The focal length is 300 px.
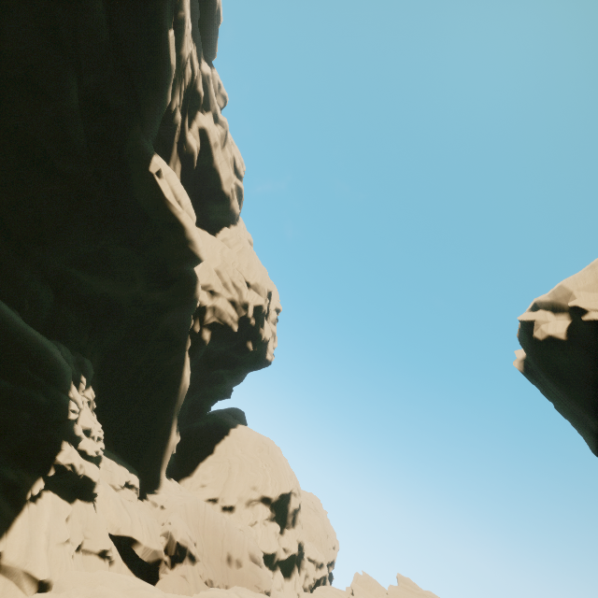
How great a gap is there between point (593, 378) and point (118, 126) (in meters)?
27.6

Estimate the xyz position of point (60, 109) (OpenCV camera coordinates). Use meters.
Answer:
(-10.89, -8.63, 13.64)

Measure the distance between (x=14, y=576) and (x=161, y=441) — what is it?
17242 millimetres

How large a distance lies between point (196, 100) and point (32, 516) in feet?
142

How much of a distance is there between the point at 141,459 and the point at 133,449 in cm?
113

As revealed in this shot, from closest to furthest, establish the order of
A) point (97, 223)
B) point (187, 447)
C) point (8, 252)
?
point (8, 252), point (97, 223), point (187, 447)

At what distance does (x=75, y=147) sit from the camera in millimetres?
14859

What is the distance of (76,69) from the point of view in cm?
1427

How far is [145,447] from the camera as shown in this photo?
2372 centimetres

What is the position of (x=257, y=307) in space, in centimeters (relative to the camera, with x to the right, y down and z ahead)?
(-598, 128, 4303)

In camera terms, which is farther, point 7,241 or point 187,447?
point 187,447

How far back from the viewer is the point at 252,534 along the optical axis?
29.0 m

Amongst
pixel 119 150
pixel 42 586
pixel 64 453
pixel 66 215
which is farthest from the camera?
pixel 119 150

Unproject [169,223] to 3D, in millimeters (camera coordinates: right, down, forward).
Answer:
(-9136, -5310, 21109)

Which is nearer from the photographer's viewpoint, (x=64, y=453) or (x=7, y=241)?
(x=64, y=453)

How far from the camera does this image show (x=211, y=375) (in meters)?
40.7

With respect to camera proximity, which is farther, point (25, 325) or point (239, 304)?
point (239, 304)

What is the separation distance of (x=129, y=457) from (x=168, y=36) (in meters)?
29.1

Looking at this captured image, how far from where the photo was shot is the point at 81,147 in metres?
15.0

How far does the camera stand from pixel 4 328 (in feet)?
37.4

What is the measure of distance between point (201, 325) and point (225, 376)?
15899mm

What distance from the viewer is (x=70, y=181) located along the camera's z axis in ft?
49.2

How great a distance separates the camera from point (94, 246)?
17.8 metres
